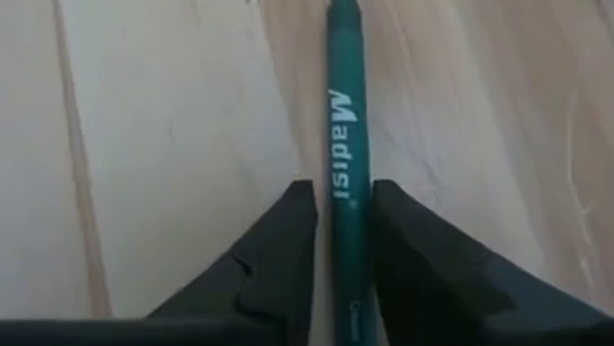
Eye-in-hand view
Distance from the claw tips to the green pen at column 356, row 277 is estimated at 26 mm.
